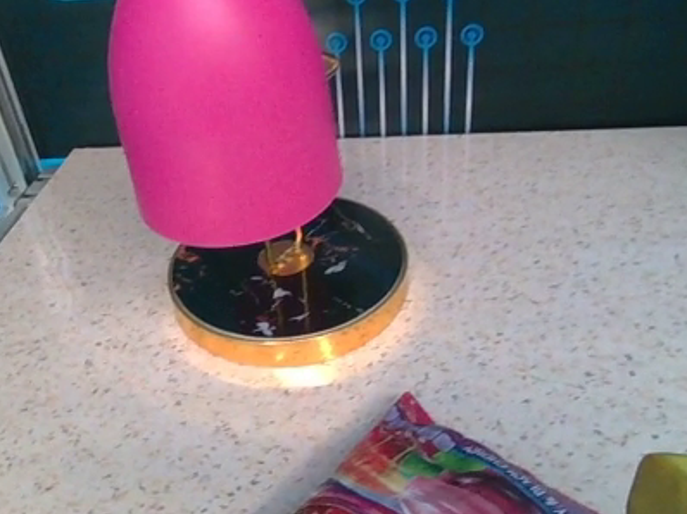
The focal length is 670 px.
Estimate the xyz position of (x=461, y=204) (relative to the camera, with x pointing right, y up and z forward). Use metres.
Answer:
(0.087, 0.040, 0.512)

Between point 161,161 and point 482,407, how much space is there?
8.56 inches

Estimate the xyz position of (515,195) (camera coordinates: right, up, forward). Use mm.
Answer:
(128, 46, 516)

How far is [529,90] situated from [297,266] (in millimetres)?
283

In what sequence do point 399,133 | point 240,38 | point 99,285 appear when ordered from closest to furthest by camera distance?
1. point 240,38
2. point 99,285
3. point 399,133

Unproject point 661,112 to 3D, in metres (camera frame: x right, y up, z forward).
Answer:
(0.268, 0.122, 0.588)

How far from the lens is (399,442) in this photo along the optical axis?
30.7 centimetres

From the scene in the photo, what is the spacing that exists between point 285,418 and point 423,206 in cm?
21.8

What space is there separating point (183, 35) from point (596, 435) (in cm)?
27.0

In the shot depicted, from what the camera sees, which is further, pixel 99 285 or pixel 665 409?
pixel 99 285

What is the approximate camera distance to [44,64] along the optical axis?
592 mm

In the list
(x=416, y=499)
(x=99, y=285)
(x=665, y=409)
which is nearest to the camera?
(x=416, y=499)

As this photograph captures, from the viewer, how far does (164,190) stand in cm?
23.6

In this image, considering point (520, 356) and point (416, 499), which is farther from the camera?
point (520, 356)

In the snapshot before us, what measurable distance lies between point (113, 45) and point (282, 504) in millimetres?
218

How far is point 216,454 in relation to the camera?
0.342 metres

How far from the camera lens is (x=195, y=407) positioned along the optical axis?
366 millimetres

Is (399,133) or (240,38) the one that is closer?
(240,38)

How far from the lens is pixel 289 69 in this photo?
0.225m

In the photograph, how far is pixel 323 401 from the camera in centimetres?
36.7

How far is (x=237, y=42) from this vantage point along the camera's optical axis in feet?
0.694

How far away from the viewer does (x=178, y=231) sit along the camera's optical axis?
244 mm

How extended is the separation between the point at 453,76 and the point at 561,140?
0.347 ft
